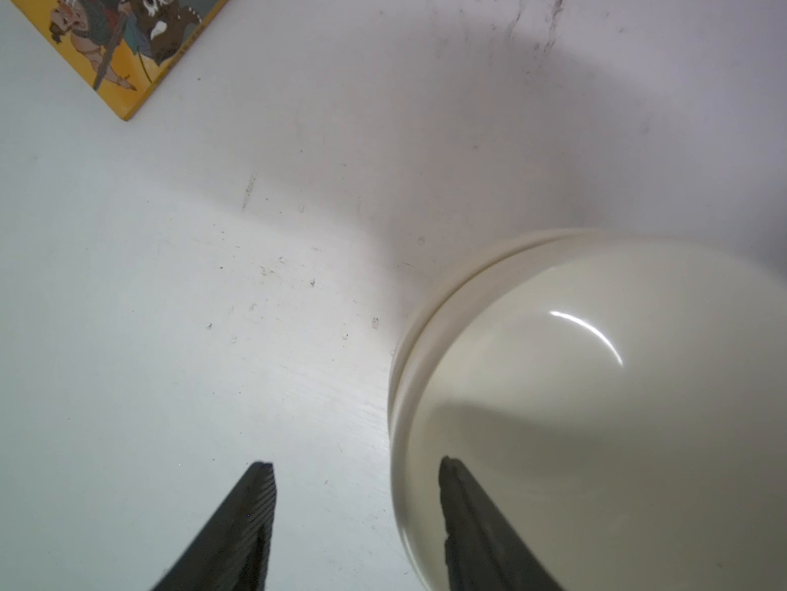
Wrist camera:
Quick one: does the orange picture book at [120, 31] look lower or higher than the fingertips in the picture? In the picture, the orange picture book at [120, 31] appears higher than the fingertips.
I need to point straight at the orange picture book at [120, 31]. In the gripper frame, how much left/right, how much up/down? Move 10.7 centimeters to the left and 11.4 centimeters up.
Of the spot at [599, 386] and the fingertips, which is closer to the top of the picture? The spot at [599, 386] is closer to the top edge than the fingertips.
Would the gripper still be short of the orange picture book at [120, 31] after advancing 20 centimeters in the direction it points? no
